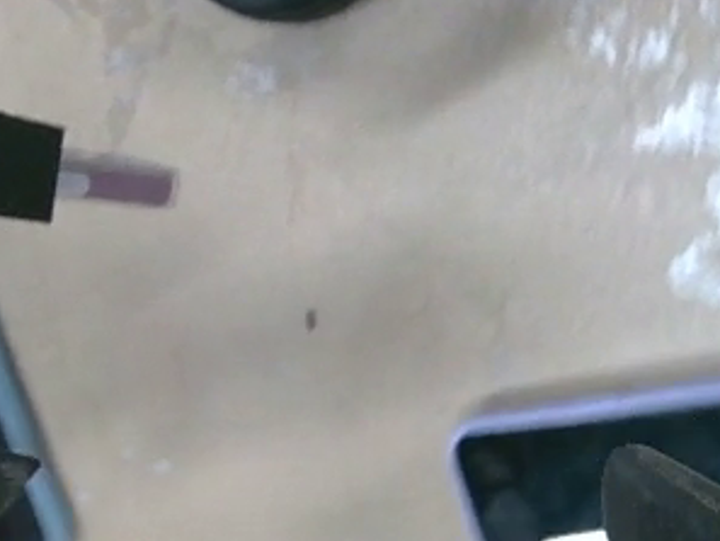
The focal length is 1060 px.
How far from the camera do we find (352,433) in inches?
14.93

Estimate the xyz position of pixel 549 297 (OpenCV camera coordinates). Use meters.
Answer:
(0.055, 0.008, 0.316)

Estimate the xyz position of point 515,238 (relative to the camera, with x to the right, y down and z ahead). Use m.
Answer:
(0.046, -0.009, 0.319)

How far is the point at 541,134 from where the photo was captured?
30.6cm

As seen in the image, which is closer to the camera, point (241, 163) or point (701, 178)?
point (701, 178)

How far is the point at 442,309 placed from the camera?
1.119ft

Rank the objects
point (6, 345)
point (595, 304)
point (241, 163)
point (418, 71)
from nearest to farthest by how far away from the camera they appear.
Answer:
1. point (595, 304)
2. point (418, 71)
3. point (241, 163)
4. point (6, 345)

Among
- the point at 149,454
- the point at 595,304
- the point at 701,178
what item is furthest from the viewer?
the point at 149,454

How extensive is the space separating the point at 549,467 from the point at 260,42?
0.171 metres

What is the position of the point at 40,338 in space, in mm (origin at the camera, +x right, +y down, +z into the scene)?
(-153, 33, 495)

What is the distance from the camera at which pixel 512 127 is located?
1.023ft

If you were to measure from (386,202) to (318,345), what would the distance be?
2.52 inches

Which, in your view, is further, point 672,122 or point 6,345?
point 6,345

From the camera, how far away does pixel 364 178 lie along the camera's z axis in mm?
350

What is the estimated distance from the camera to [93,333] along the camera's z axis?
0.467 metres

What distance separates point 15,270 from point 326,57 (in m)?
0.221

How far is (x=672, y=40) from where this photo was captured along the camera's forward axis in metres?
0.277

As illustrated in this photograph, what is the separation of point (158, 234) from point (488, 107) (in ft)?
0.531

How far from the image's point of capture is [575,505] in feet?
1.039

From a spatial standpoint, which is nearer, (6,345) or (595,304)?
(595,304)

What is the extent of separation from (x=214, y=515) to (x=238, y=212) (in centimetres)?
13.8

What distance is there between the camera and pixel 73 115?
43.9 cm

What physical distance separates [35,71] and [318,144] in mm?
158
